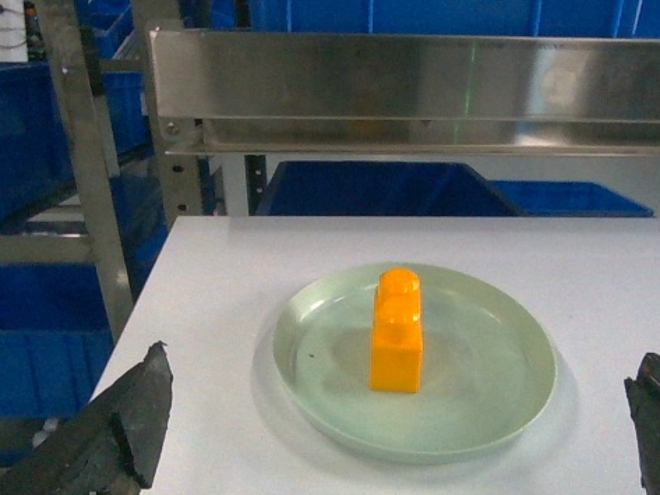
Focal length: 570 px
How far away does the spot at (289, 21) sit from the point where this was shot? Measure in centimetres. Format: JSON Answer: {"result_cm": 45.2}
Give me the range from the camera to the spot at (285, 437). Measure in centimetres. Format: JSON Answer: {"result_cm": 32.3}
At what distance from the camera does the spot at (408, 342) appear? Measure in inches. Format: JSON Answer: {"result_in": 12.9}
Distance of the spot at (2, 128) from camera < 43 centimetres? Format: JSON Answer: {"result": false}
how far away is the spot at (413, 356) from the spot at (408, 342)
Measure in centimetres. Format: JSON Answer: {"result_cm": 1.0}
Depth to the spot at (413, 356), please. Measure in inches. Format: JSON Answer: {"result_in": 13.0}
